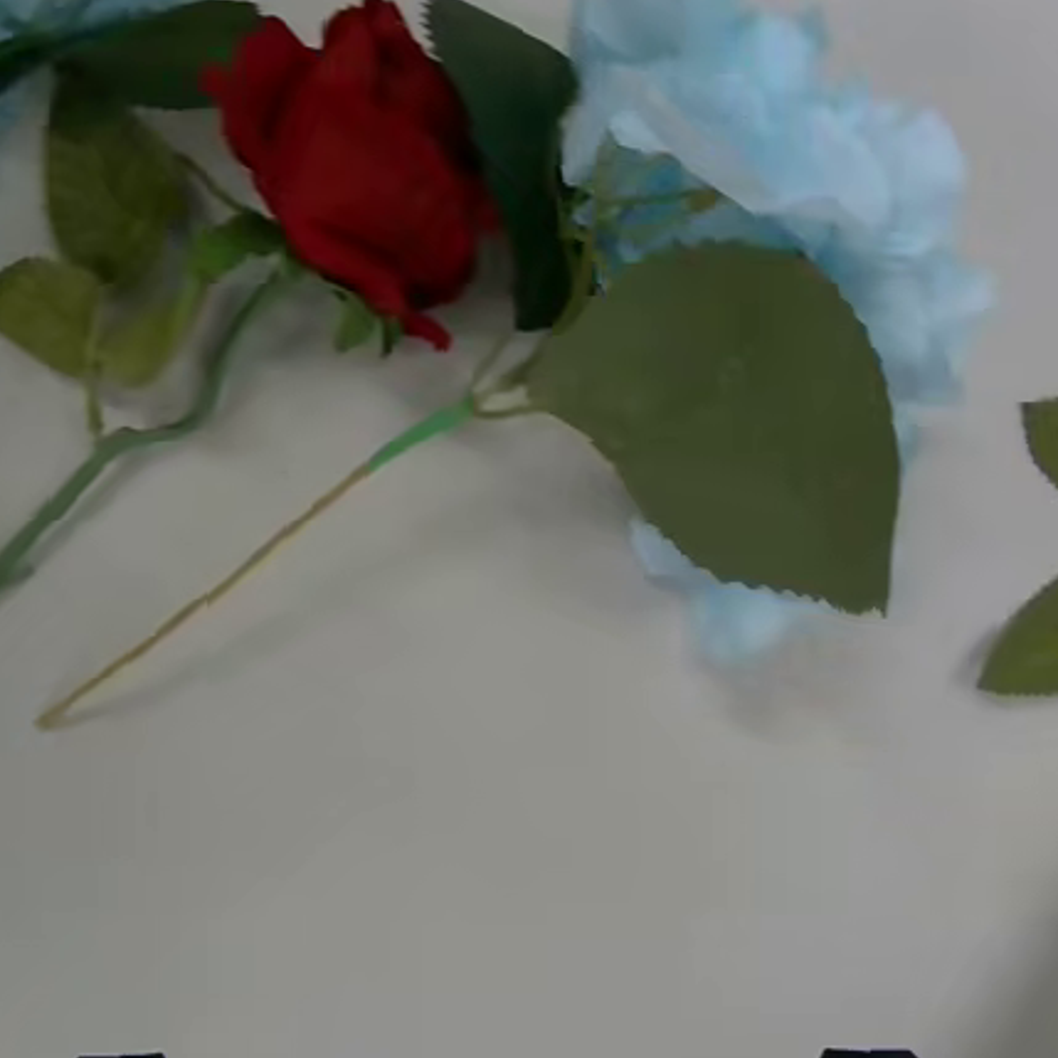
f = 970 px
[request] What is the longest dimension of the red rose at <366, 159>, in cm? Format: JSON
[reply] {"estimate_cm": 8.0}
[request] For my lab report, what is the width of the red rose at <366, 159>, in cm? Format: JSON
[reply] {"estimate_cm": 5.2}
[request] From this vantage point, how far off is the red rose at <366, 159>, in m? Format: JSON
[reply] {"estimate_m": 0.231}
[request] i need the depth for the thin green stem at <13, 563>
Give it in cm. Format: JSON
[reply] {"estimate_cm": 30.5}
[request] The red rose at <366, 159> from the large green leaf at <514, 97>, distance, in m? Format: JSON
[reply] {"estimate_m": 0.039}
